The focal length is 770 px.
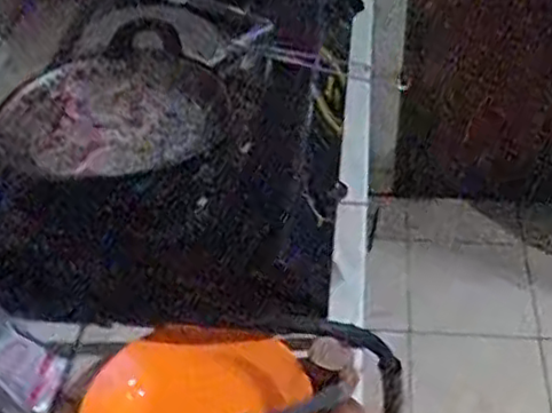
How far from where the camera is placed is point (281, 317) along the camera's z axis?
785mm

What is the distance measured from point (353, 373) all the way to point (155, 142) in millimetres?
313

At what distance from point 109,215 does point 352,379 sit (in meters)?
0.290

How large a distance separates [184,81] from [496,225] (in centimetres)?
115.2

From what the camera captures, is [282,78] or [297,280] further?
[282,78]

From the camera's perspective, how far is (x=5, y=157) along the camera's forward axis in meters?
0.771

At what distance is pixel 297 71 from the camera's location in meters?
0.967

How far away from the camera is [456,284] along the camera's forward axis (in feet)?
5.902

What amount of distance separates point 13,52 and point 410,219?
96.9 cm

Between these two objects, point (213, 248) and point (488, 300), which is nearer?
point (213, 248)

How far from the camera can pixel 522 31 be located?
169.3 cm

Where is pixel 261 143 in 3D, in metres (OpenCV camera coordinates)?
(-0.016, -0.070, 0.856)

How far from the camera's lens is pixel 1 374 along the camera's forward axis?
0.733 metres

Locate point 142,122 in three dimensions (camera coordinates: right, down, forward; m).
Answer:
(-0.141, -0.089, 0.829)

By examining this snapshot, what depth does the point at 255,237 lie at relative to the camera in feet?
2.624

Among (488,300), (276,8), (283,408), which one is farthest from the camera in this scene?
(488,300)

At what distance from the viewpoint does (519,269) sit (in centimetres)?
179.3

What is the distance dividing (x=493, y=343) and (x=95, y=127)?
1253 millimetres

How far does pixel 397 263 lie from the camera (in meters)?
1.798

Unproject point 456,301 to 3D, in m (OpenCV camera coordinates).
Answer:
(0.428, 0.226, 1.802)

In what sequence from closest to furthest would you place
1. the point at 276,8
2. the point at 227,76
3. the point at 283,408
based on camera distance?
the point at 283,408, the point at 227,76, the point at 276,8

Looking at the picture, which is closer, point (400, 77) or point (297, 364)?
point (297, 364)

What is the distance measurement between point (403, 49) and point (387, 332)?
677 mm
